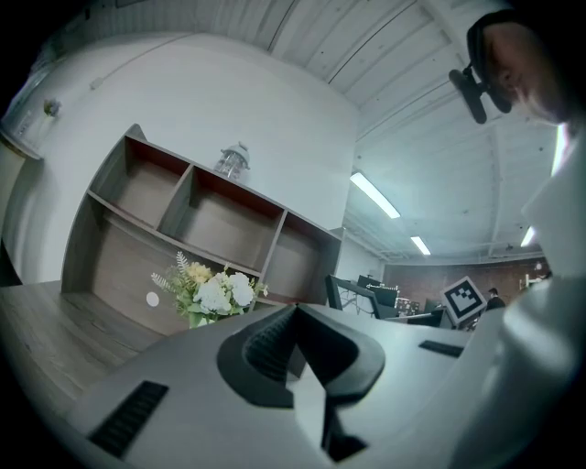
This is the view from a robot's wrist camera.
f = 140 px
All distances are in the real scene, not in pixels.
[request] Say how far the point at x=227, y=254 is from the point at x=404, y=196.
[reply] About 2.86 m
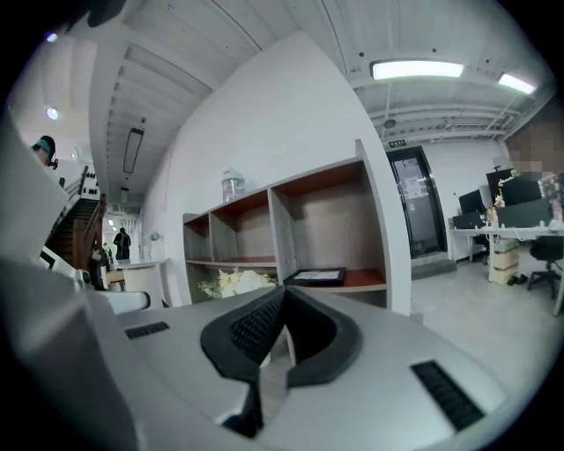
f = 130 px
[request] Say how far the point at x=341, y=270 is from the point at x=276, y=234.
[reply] About 0.21 m
